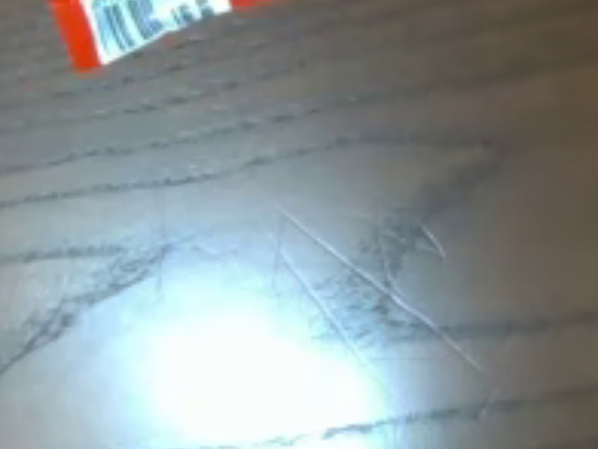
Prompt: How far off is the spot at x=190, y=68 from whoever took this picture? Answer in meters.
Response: 0.237 meters

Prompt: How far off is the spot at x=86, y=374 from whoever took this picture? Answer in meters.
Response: 0.264 meters

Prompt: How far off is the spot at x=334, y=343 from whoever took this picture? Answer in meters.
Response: 0.261 meters

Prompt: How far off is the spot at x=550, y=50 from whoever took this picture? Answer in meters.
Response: 0.235 meters

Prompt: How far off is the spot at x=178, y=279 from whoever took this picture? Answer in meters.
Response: 0.255 meters

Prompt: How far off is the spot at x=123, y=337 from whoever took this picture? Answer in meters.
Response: 0.261 meters

